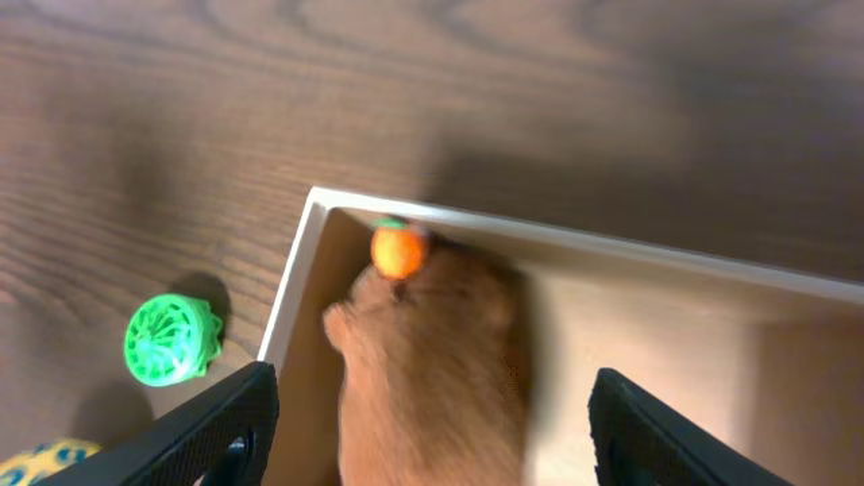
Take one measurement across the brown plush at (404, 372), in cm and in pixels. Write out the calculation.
Real size ≈ 5.6 cm
Edge pixels: (346, 377), (505, 364)
Size in the image = √((505 − 346)² + (377 − 364)²) = 160 px
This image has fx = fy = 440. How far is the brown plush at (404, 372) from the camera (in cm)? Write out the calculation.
Distance = focal length × real size / size in the image = 440 × 5.6 / 160 = 15.4 cm
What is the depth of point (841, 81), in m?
0.22
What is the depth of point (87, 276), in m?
0.31
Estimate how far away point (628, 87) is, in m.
0.24
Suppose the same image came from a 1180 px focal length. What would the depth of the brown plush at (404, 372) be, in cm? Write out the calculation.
Distance = focal length × real size / size in the image = 1180 × 5.6 / 160 = 41.3 cm
